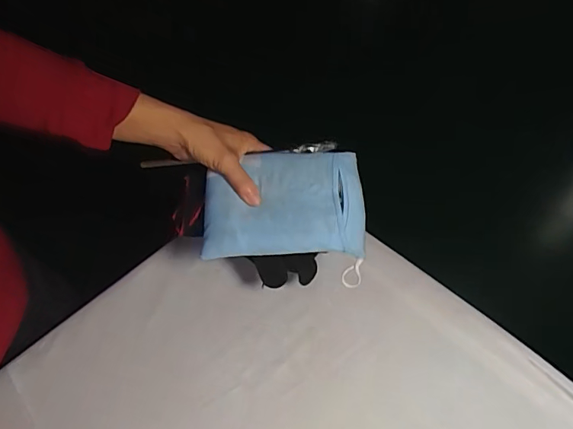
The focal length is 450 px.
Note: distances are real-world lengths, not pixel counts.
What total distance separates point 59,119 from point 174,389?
31.5 centimetres

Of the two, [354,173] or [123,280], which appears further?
[123,280]

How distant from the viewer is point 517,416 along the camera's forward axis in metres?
0.47

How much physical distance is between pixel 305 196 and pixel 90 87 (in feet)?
0.74

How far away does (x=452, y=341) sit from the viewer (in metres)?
0.52

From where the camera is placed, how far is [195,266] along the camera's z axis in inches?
23.62

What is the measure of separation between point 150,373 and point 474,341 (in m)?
0.38

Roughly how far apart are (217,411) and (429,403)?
233 millimetres

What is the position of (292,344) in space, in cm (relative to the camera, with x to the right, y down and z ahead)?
(0.7, 15.6, 53.5)

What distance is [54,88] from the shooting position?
40.5 centimetres

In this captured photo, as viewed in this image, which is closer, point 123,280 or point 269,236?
point 269,236

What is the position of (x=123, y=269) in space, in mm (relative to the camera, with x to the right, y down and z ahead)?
(-211, 72, 581)

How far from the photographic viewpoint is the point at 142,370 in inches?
20.57

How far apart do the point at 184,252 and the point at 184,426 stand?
0.22 meters

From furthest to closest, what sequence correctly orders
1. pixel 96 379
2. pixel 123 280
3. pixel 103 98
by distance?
pixel 123 280 > pixel 96 379 > pixel 103 98

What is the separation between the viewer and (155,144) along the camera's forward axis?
46.0 cm

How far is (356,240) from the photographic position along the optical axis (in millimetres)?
432

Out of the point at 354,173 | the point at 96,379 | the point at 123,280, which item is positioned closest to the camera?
the point at 354,173

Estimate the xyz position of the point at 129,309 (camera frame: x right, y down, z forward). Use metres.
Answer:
(-0.198, 0.120, 0.563)

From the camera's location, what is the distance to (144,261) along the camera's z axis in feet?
1.95

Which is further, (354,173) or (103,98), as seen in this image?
(354,173)

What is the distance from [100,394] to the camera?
20.09 inches

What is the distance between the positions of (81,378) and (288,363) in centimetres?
24.1
